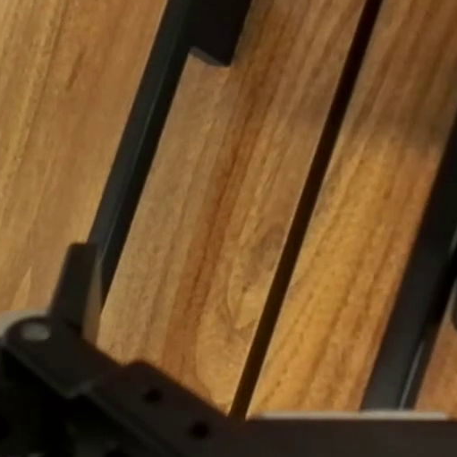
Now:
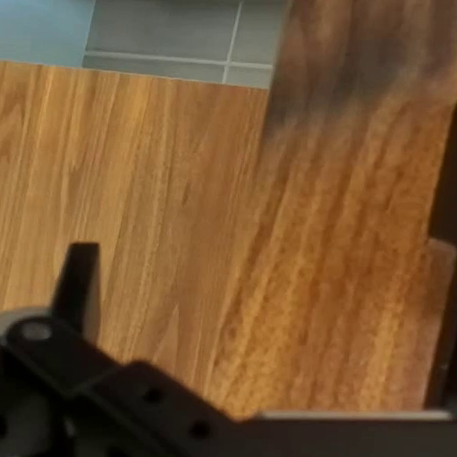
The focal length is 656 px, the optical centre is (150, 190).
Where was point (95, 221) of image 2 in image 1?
out of view
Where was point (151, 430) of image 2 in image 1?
on the gripper
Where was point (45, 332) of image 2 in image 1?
on the gripper
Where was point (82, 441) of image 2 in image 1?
on the gripper
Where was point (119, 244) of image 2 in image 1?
out of view
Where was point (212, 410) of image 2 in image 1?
on the gripper
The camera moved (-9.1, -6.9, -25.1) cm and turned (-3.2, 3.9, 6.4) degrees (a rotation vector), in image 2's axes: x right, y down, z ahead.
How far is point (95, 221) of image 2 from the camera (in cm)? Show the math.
Same point in image 1: out of view, so can't triangulate
Depth: about 59.8 cm
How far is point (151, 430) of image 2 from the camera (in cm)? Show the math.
Same point in image 1: it moves with the camera, so can't triangulate
Depth: about 8.4 cm
